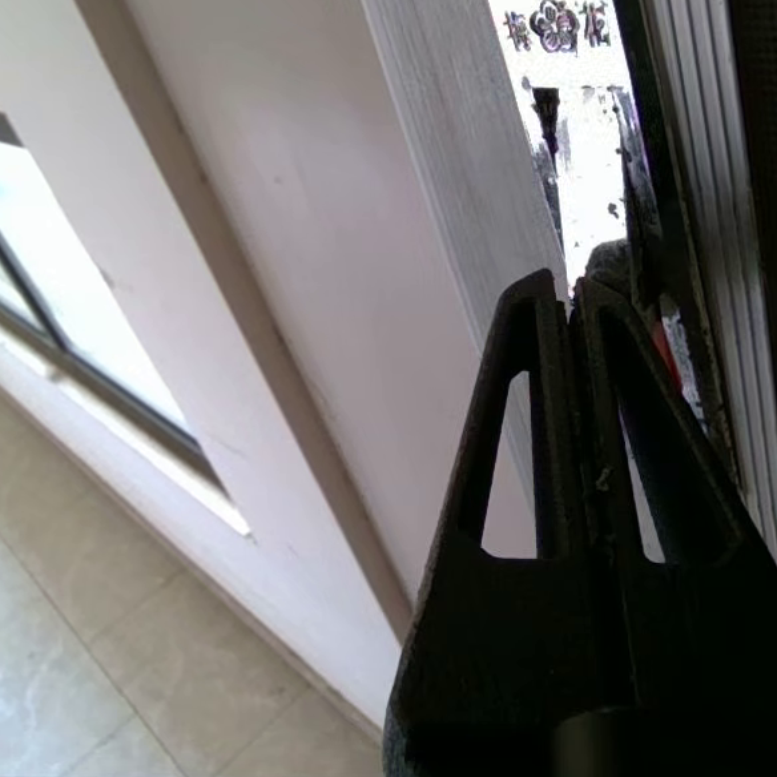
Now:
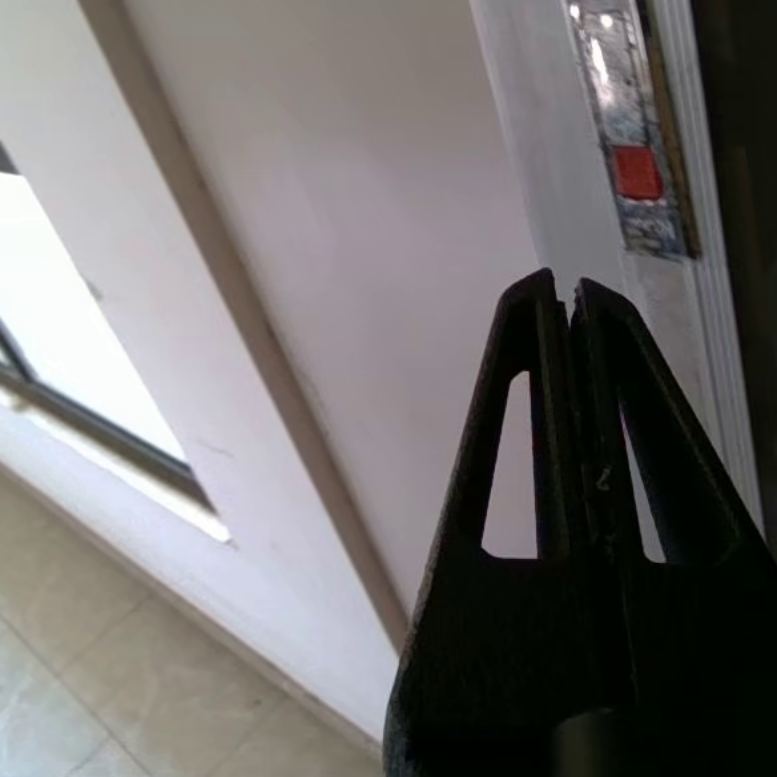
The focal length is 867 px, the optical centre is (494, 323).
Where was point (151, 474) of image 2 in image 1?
[176, 456]
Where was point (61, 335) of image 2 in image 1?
[90, 310]
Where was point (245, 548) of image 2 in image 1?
[262, 542]
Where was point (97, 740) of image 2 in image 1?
[122, 716]
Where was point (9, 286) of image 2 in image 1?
[41, 257]
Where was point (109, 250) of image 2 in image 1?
[116, 238]
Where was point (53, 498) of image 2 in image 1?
[91, 465]
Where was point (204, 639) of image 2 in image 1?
[231, 619]
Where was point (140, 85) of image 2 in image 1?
[131, 66]
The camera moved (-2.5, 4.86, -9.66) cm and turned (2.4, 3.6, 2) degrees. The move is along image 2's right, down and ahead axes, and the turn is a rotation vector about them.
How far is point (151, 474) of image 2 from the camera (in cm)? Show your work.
Same point in image 1: (176, 456)
Lens distortion: small
With the camera's turn undone = (176, 456) rotated by (-2.4, -3.6, -2) degrees = (116, 510)
Shift in y = 510 − 474 = 36 px
Pixels from centre = 510 − 323 = 187 px
Depth = (focal length × move down − pixels from centre × move ahead) ÷ shift = (867 × 4.86 − 187 × (-9.66)) ÷ 36 = (4213.62 − (-1806.42)) ÷ 36 = 6020.04 ÷ 36 = 167.2 cm
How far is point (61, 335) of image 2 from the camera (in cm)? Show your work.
Same point in image 1: (90, 310)
Lens distortion: small
With the camera's turn undone = (90, 310) rotated by (-2.4, -3.6, -2) degrees = (22, 362)
Shift in x = 22 − 61 = -39 px
Pixels from centre = 22 − 494 = -472 px
Depth = (focal length × move right − pixels from centre × move ahead) ÷ shift = (867 × (-2.5) − (-472) × (-9.66)) ÷ (-39) = (-2167.5 − 4559.52) ÷ (-39) = -6727.02 ÷ (-39) = 172.5 cm
